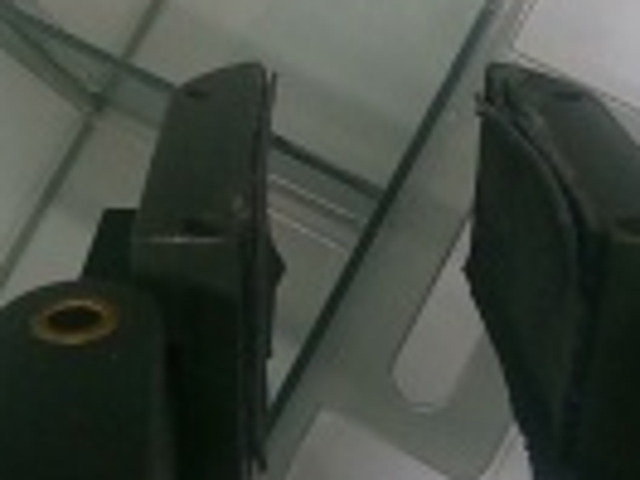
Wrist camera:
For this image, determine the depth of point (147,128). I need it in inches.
5.8 inches.

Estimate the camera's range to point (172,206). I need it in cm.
Maybe 7.7 centimetres.

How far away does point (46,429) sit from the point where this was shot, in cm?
Its depth is about 6.2 centimetres.

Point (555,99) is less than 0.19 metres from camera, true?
yes

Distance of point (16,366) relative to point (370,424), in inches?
Straight line: 3.2 inches.

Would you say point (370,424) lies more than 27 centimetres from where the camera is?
no

